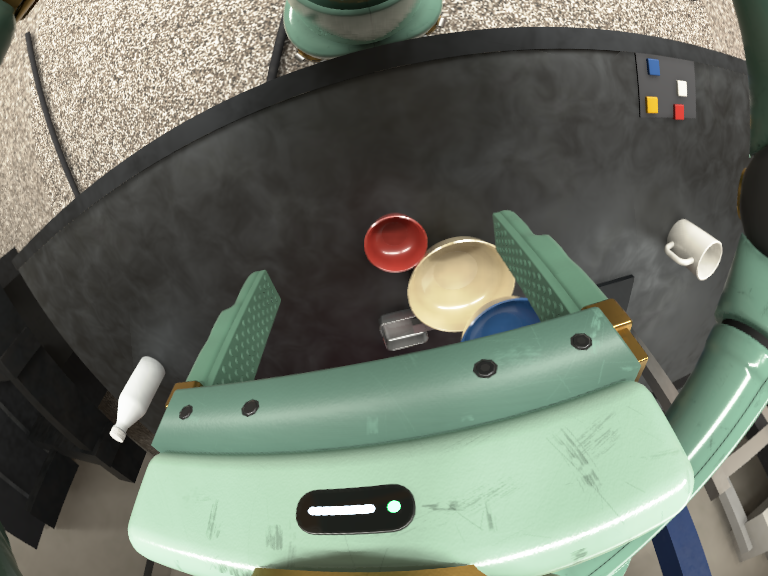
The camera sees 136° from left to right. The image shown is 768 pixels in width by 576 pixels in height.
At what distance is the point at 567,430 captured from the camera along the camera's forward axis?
0.042m

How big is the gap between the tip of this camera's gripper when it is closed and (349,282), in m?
0.333

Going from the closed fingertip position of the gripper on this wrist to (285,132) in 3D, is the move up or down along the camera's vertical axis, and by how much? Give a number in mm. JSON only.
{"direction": "up", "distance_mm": 177}

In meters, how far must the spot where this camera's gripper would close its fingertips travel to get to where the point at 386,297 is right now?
0.348

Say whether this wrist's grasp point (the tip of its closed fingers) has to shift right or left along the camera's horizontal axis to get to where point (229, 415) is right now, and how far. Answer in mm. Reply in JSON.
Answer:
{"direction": "left", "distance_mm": 33}

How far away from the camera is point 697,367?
0.136 metres

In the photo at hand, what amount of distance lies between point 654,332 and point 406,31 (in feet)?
3.357

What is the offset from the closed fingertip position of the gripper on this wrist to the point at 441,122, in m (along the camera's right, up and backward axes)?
(0.072, 0.186, -0.202)

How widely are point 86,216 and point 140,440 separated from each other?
3529 mm

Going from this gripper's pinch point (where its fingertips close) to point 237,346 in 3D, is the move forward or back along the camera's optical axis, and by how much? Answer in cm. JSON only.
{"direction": "back", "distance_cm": 3.9}

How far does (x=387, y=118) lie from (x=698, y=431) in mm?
414

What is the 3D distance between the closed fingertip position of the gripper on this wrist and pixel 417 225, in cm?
24.9

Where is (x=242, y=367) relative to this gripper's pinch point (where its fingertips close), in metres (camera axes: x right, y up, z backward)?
(-0.052, -0.044, 0.040)

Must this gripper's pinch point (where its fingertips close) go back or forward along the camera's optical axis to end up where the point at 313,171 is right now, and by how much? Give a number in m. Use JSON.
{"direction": "forward", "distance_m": 0.233}

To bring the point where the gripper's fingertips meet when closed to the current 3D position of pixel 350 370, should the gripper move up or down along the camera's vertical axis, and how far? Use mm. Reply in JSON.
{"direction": "down", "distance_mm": 32}

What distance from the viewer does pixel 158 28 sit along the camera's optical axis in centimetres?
77.5

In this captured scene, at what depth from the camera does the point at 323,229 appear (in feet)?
1.415

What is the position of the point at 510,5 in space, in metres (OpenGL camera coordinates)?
(0.471, 1.051, -0.817)

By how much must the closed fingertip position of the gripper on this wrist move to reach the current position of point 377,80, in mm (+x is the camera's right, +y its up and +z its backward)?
(-5, 227, -172)

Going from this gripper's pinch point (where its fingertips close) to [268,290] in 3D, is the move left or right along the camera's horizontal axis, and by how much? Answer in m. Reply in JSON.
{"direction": "left", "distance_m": 0.054}
